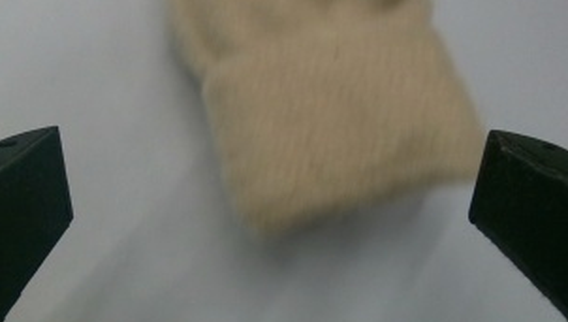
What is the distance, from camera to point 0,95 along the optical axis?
13.9cm

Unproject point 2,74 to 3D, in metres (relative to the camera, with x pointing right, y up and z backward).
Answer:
(-0.106, 0.033, -0.143)

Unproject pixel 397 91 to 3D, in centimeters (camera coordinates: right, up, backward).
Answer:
(3.2, 2.0, -11.8)

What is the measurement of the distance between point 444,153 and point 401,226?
0.045 metres

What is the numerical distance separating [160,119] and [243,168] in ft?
0.177

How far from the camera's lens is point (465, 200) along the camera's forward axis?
16.0 cm

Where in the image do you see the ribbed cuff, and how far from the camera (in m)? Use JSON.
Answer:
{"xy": [335, 144], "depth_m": 0.112}

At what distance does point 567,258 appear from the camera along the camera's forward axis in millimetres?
67

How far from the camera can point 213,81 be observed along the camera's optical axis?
12.3cm

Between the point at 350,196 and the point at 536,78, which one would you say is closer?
the point at 350,196

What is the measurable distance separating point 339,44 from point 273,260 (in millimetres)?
72

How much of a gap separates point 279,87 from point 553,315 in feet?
0.397

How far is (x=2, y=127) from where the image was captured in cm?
13.5

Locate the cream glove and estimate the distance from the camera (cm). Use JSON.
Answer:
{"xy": [326, 115], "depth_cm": 11.5}

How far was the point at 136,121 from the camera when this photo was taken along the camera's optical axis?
146mm

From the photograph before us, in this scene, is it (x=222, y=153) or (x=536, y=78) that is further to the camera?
(x=536, y=78)

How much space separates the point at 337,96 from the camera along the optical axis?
117mm

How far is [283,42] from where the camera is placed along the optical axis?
0.126 meters

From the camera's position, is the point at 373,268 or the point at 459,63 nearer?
the point at 373,268
